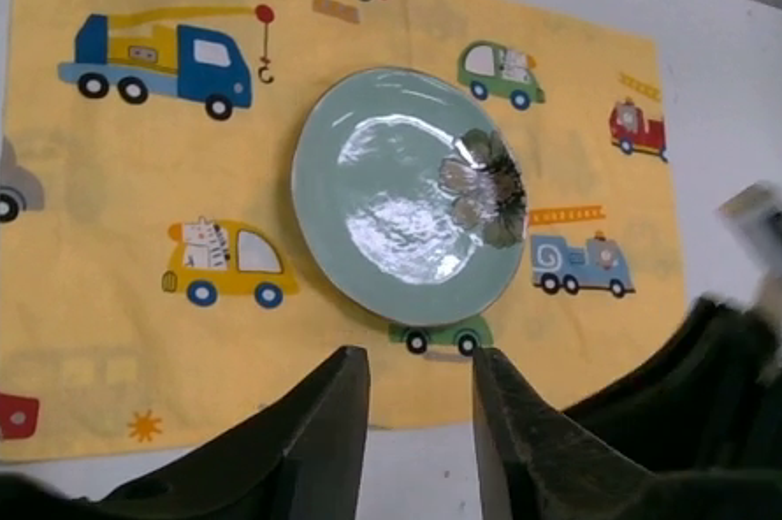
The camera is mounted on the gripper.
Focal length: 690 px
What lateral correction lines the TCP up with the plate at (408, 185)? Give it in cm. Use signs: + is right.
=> -1.9
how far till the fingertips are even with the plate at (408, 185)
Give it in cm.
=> 31.0
